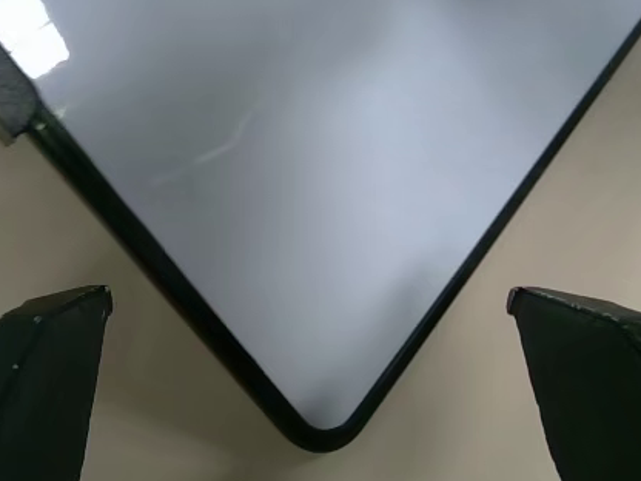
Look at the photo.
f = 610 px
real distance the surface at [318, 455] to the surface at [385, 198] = 5.5 cm
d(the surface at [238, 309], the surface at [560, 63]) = 12.0 cm
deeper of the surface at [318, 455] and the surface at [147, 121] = the surface at [318, 455]
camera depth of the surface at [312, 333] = 11.5 cm
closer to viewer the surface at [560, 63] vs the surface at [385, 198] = the surface at [385, 198]
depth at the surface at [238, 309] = 10.7 cm
